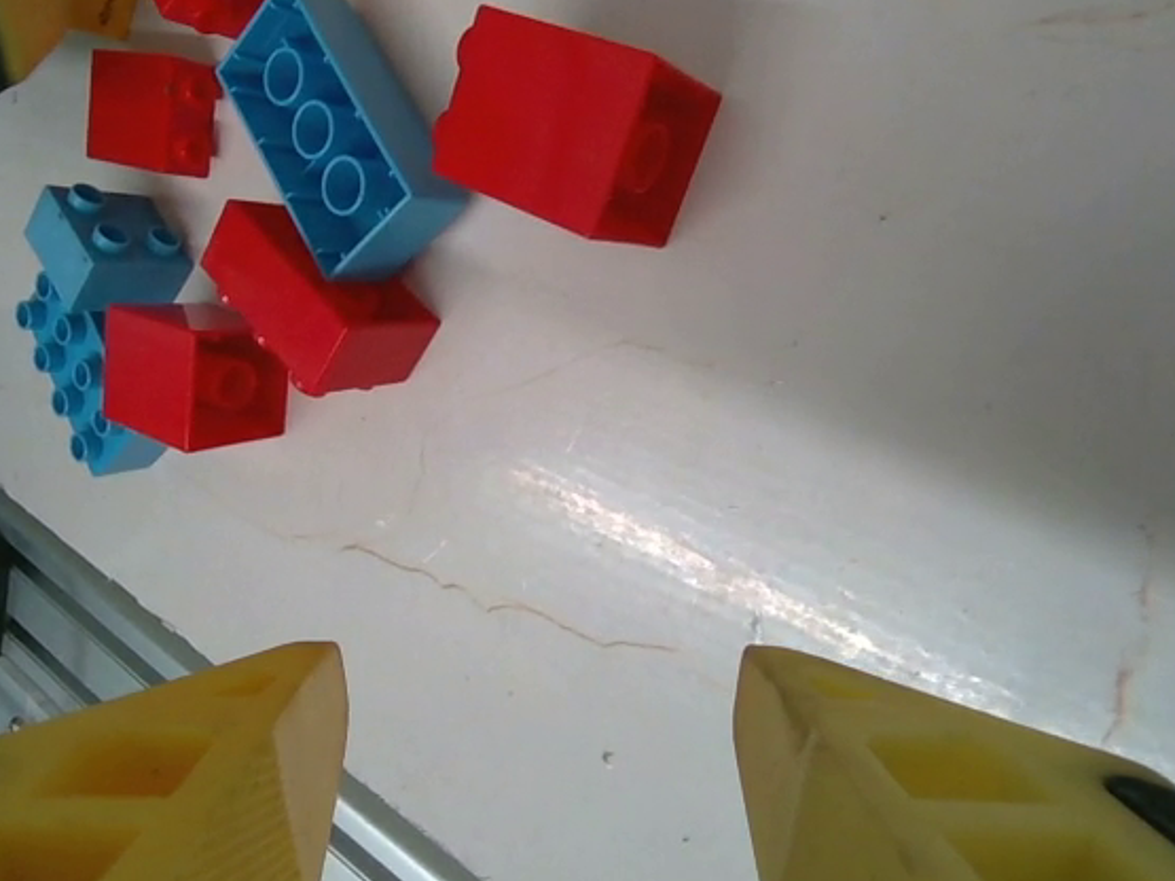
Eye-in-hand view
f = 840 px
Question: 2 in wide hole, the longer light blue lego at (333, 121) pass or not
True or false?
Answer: True.

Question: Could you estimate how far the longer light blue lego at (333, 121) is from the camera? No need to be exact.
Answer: Approximately 7 in.

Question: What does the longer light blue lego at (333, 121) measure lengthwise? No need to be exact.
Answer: 3 in or so.

